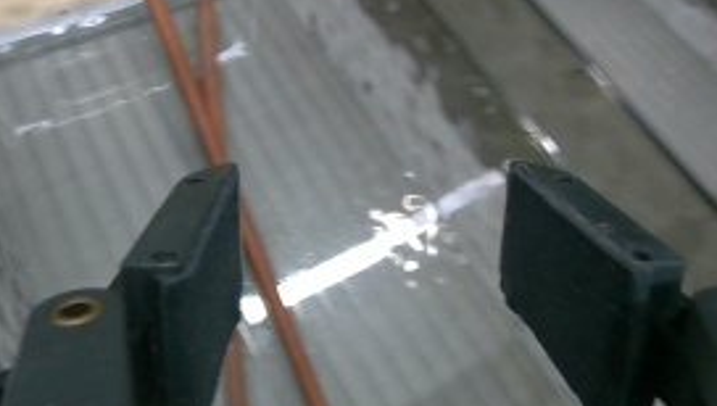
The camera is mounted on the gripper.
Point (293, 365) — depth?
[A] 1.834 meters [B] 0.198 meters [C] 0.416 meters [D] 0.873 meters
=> [B]
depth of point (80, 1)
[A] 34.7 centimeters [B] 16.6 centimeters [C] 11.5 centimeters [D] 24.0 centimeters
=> [D]
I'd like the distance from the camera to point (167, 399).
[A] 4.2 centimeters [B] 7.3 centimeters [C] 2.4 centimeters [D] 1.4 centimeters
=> [B]
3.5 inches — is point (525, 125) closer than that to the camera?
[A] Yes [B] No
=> [B]
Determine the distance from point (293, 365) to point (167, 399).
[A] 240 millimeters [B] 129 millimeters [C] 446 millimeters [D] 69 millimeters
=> [B]
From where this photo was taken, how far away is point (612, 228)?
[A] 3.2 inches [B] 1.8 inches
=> [A]
